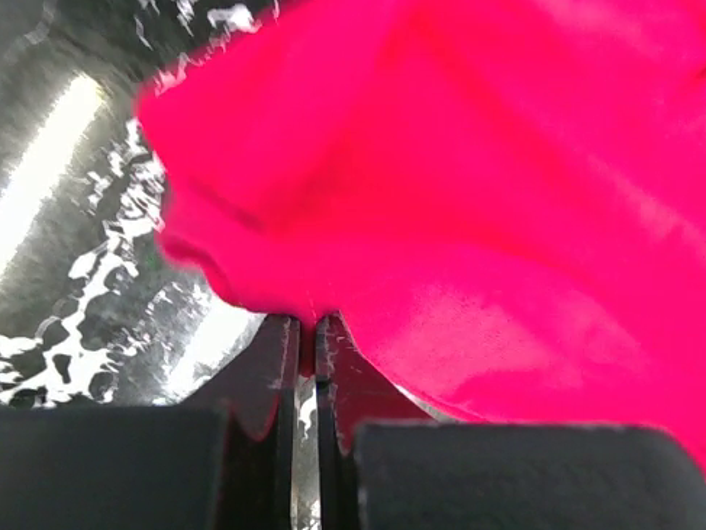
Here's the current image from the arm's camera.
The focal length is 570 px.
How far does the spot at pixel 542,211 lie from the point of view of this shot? 28.8 cm.
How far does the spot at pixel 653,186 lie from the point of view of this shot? 30.6 cm.
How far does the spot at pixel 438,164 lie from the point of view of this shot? 27.1 cm.
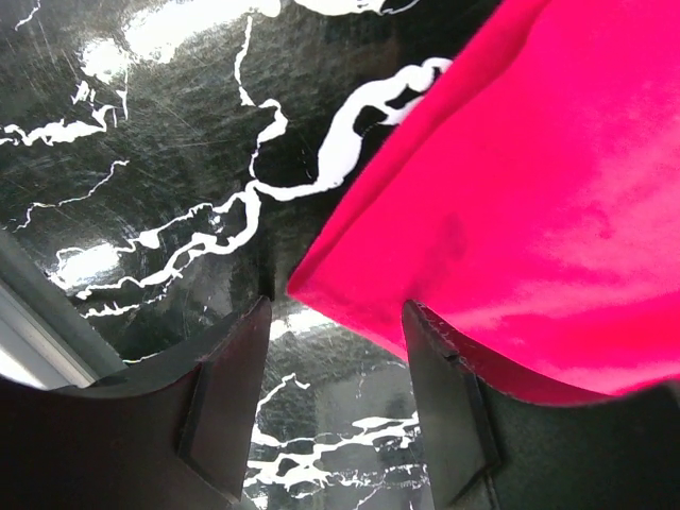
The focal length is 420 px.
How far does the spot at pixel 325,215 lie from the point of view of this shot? 13.6 cm.
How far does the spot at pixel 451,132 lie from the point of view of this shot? 12.0 cm.
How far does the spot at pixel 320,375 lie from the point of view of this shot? 17.6 cm.
